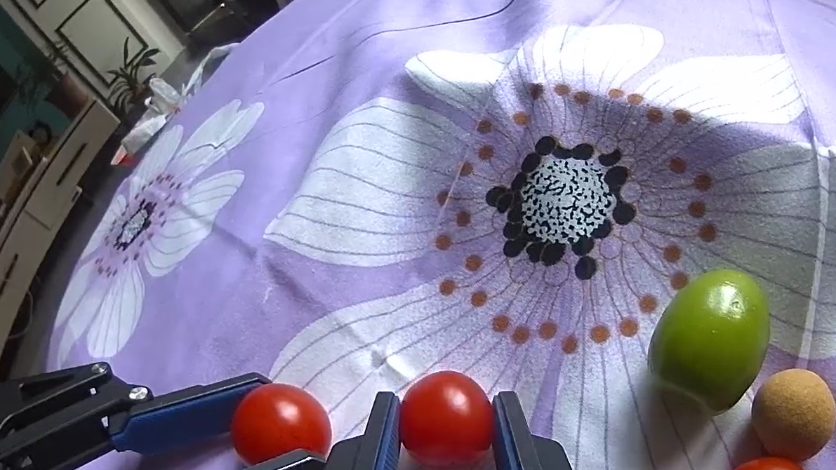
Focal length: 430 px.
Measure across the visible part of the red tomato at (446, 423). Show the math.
True size ≈ 2.6 cm
Edge pixels: (446, 371), (446, 466)
Apparent size = 466 - 371 = 95 px
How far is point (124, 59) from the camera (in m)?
1.421
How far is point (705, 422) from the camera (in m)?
0.105
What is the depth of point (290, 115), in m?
0.244
